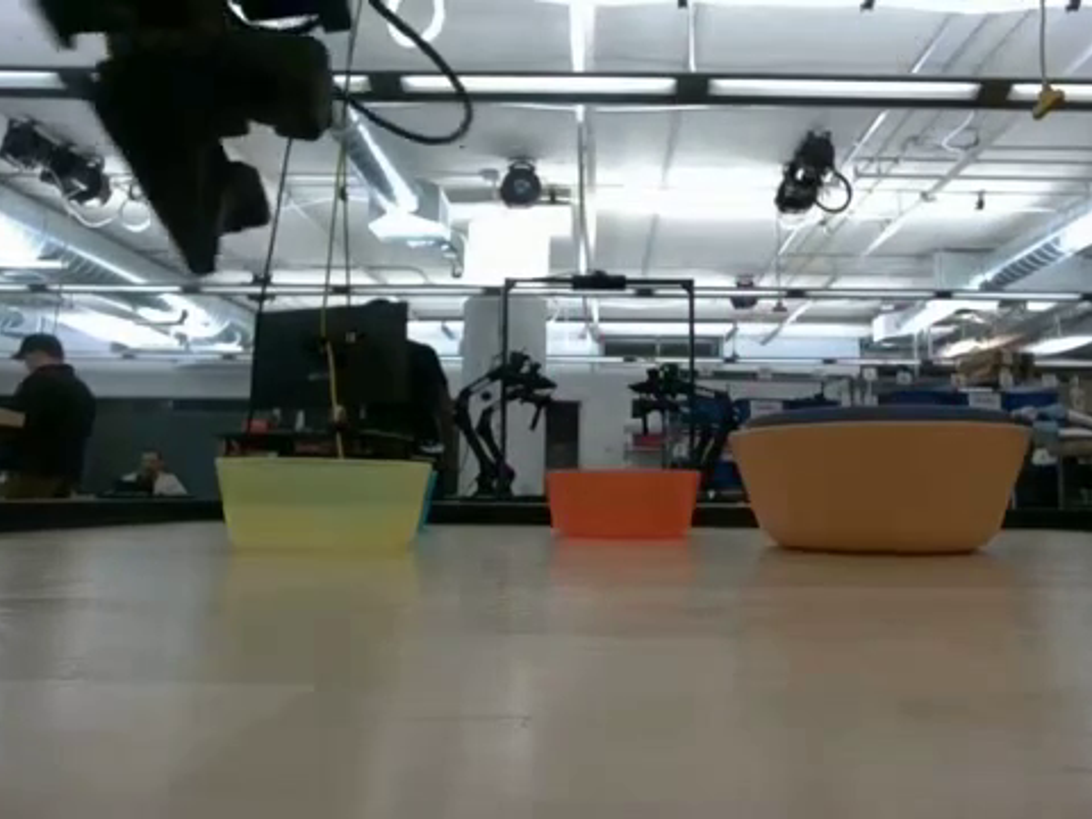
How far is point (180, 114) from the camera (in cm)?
36.4
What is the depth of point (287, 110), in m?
0.425
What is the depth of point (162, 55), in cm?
35.4
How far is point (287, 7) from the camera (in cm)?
43.6
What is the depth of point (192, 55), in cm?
36.1
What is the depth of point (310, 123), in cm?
43.4
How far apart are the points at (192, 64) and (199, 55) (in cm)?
1.1
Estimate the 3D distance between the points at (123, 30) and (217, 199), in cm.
9.2
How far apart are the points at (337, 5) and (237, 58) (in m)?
0.082
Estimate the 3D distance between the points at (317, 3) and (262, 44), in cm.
6.0
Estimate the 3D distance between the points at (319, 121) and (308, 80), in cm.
3.4
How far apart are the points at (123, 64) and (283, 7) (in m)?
0.119
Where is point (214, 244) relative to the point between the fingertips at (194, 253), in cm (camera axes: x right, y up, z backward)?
0.0, 0.9, -1.9
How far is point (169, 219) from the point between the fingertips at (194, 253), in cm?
2.2
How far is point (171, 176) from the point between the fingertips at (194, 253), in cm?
3.8
